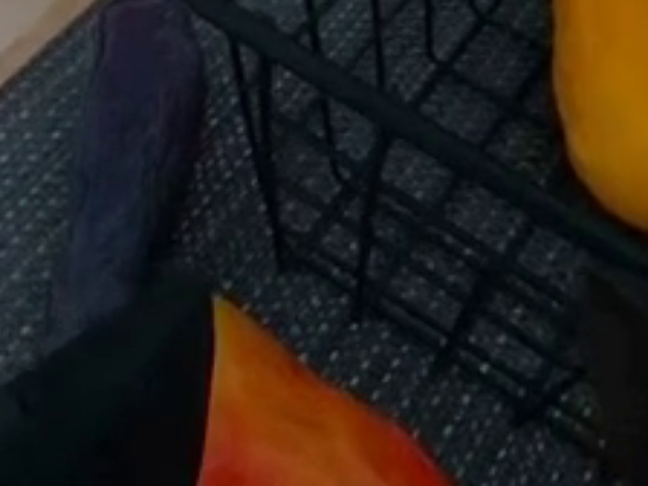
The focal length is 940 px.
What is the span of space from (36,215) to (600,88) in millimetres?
158

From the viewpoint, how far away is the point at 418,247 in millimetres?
271

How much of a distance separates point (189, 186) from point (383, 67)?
0.219 ft

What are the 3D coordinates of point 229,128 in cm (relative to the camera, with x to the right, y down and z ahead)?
(-2.9, -3.5, 28.4)

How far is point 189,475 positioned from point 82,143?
161 mm

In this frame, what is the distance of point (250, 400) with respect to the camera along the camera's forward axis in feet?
0.64

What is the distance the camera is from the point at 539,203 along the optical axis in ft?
0.47

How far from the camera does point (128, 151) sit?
241 millimetres

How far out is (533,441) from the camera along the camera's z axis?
0.25 m

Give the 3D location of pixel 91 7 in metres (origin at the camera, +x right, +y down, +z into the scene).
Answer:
(-0.076, -0.077, 0.300)

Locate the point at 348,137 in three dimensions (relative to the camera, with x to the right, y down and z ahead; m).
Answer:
(0.007, -0.033, 0.285)

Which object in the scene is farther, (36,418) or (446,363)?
(446,363)

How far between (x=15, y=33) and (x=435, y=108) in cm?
13.6

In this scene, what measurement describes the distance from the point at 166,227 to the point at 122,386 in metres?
0.17

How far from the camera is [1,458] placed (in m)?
0.07

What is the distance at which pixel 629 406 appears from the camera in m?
0.10

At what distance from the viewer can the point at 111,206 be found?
0.24 metres

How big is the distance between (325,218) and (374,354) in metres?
0.04

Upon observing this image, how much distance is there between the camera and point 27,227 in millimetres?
262
